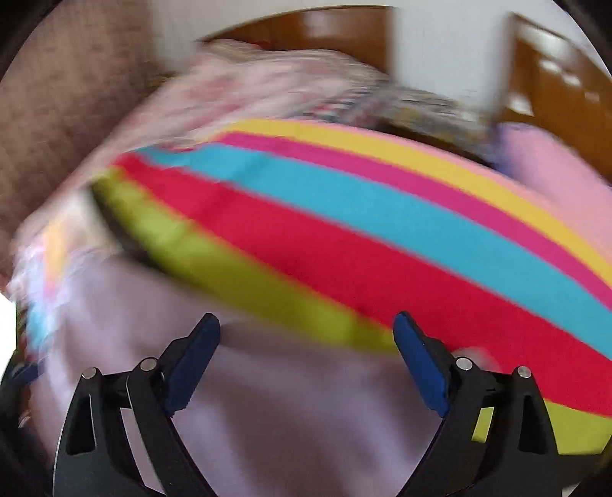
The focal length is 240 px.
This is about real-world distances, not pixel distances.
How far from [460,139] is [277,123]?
0.802 metres

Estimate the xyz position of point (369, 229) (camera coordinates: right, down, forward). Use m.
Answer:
(0.054, -0.021, 0.203)

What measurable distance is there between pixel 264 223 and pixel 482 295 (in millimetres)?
207

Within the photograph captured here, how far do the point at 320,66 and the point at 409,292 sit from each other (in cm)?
119.1

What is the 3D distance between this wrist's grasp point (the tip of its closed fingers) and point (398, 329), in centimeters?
4.9

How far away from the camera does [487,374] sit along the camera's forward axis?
0.190ft

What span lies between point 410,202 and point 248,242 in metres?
0.160

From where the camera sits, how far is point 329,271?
187 millimetres

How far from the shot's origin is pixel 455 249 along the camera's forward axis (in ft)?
0.586

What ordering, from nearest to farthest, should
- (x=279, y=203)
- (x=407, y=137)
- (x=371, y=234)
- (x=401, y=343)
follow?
(x=401, y=343) → (x=371, y=234) → (x=279, y=203) → (x=407, y=137)

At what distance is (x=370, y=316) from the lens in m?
0.161

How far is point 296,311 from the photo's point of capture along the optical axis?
0.560ft

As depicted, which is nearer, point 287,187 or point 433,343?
point 433,343

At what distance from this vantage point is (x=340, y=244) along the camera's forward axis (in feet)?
0.655

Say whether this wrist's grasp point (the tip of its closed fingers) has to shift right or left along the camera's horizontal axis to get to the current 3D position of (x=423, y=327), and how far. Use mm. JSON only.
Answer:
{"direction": "right", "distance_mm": 81}

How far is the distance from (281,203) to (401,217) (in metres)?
0.118

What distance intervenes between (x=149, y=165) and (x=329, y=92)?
834 mm

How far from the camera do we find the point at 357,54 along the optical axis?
3.117 feet

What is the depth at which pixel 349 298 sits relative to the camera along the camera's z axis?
172mm

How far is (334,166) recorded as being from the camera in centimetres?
25.8

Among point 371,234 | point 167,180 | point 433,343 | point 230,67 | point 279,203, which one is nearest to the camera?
point 433,343

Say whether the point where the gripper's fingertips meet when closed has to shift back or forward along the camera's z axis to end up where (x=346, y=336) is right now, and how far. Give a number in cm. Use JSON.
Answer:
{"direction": "forward", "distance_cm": 2.6}

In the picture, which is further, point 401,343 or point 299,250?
point 299,250

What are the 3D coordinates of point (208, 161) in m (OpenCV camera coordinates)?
(-0.148, -0.138, 0.313)

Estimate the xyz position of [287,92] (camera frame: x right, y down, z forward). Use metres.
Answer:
(-0.085, -0.666, 0.812)

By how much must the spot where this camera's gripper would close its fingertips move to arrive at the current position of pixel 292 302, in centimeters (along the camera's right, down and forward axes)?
(-1.3, 0.0, 4.6)

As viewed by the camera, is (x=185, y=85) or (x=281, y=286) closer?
(x=281, y=286)
